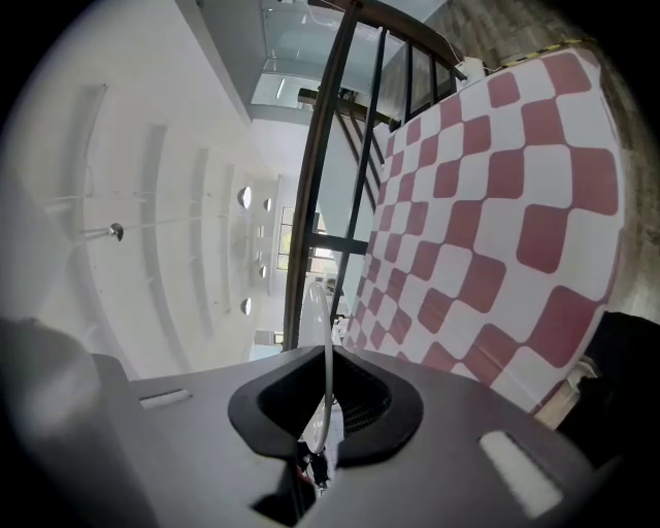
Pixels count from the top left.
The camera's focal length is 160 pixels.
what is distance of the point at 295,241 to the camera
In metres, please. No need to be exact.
0.59 metres
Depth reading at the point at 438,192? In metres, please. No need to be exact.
0.28 metres
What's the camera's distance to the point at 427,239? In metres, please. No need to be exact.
0.31 metres
